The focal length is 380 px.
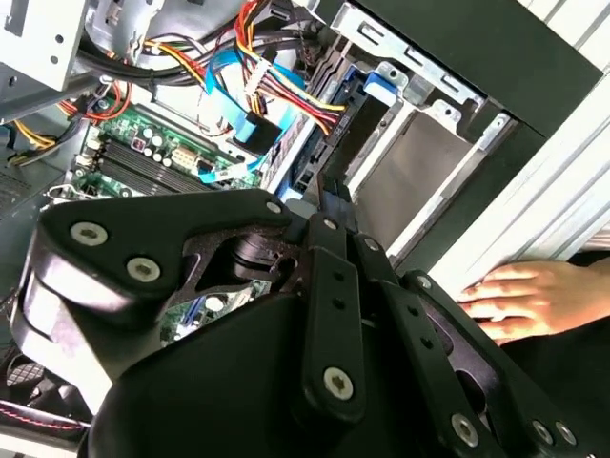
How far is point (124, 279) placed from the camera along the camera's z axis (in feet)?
0.218

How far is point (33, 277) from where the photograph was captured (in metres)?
0.069

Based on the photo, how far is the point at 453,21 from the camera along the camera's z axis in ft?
0.525

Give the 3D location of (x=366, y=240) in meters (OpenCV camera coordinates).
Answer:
(0.022, 0.005, 0.130)

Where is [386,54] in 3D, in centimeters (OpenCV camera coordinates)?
(3.7, -7.8, 17.0)

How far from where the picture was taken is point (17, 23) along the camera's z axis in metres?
0.164

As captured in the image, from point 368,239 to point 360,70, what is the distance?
0.101 meters

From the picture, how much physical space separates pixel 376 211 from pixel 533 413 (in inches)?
9.60

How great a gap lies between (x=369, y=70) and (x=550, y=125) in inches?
3.64

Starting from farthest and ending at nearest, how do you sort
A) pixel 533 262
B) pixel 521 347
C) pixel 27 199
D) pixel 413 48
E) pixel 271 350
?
pixel 521 347 → pixel 533 262 → pixel 27 199 → pixel 413 48 → pixel 271 350

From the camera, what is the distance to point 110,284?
65mm

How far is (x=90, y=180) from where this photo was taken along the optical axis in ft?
1.161

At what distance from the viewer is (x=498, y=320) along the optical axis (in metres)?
0.426

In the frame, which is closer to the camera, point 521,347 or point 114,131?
point 114,131

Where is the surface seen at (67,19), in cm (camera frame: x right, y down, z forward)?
(-10.4, -9.1, 16.4)

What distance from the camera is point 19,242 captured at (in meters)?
0.330

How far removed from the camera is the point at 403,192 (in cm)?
29.1

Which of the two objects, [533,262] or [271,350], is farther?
[533,262]

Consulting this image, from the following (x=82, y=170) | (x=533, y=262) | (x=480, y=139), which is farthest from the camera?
(x=533, y=262)

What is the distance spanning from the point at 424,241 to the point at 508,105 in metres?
0.081

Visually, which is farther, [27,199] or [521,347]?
[521,347]

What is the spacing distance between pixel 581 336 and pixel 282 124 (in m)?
0.488

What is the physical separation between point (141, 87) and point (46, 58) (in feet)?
0.504
